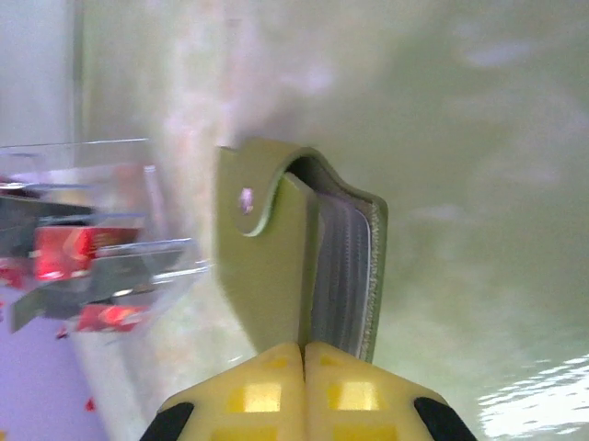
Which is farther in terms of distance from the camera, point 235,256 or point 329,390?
point 235,256

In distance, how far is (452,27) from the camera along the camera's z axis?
9.7cm

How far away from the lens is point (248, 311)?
0.522ft

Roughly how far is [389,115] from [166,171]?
6.75 inches

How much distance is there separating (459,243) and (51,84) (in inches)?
14.28

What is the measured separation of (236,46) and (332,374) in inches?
5.76

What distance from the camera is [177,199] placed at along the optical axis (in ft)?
0.78

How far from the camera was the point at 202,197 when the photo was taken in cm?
21.3

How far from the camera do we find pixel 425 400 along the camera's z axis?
0.06m

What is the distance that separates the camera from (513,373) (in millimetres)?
105

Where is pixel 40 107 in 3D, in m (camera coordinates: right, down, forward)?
(-0.235, -0.104, 0.324)

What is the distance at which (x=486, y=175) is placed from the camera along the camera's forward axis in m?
0.10

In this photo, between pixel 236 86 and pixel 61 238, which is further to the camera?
pixel 61 238

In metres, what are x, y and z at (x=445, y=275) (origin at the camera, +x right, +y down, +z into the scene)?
(0.048, 0.017, 0.114)

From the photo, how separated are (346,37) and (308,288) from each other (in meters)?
0.09

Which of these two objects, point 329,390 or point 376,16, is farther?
point 376,16

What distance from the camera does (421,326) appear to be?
125mm
